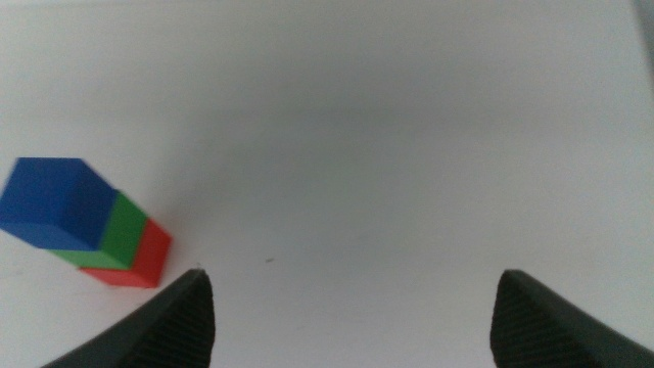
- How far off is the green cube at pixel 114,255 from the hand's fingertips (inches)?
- Roughly 11.6 in
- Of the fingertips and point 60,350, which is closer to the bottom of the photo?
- Point 60,350
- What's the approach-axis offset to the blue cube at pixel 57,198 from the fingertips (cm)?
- Roughly 18.2 cm
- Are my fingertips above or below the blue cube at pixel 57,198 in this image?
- Below
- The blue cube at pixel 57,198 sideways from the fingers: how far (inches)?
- 7.3 in left
